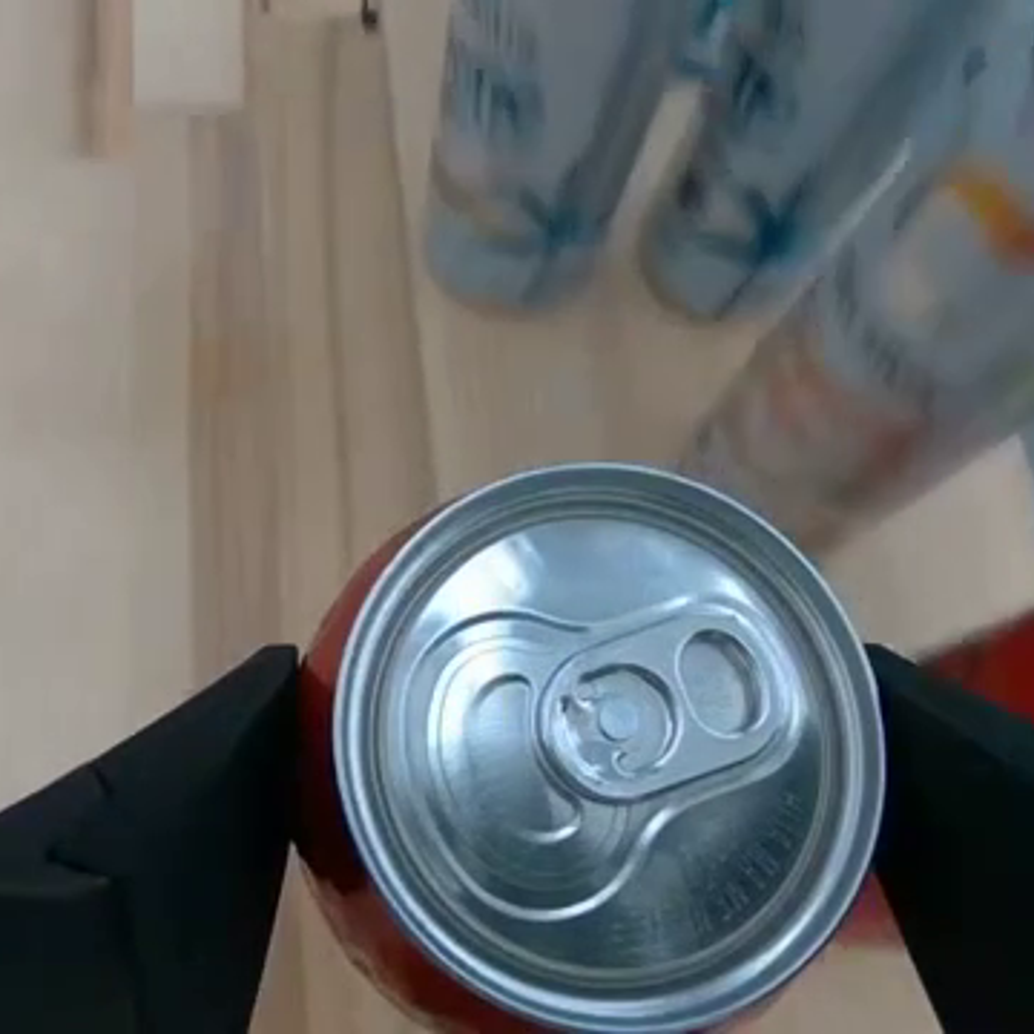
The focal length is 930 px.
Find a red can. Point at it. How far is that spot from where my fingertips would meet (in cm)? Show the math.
Where the fingertips would meet: at (586, 682), depth ≈ 10.9 cm
Red can: at (595, 753), depth ≈ 9.4 cm
Forward = object depth - fingertip depth = 9.4 - 10.9 = -1.5 cm
Right of the fingertips ≈ 0.0 cm
Down from the fingertips ≈ 0.5 cm
Straight-line distance = √(forward² + right² + down²) = √((-1.5)² + 0.0² + 0.5²) = 1.6 cm
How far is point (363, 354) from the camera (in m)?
0.338
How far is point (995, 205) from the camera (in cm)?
15.4
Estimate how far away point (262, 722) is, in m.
0.084
